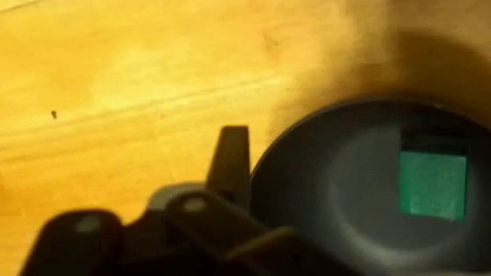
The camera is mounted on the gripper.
How much is the distance from the green cube @ x=432, y=186 to the black bowl @ x=310, y=182 in mm? Return JSON.
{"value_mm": 78}
Let's figure out how wide the green cube @ x=432, y=186 is. I need it in mm. Return JSON.
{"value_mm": 39}
